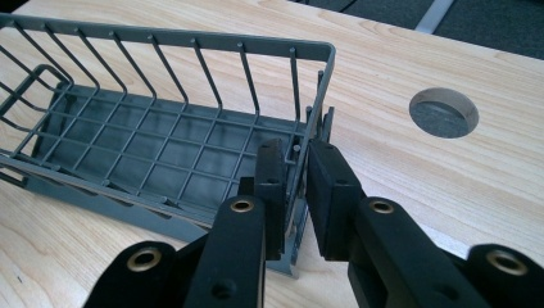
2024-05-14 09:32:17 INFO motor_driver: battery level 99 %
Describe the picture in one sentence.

A black robot gripper holds the edge of a dark wire basket on a light wood-grain table with a round hole in it.

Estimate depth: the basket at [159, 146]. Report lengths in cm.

About 21.1 centimetres from the camera.

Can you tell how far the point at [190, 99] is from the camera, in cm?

About 26.5 centimetres.

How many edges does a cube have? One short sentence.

A cube has twelve edges.

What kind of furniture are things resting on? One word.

Table

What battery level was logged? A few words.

99 %

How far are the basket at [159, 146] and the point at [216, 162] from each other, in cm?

Somewhere around 4.8 centimetres.

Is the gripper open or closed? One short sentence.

The gripper is nearly closed, with its fingers around the basket's edge.

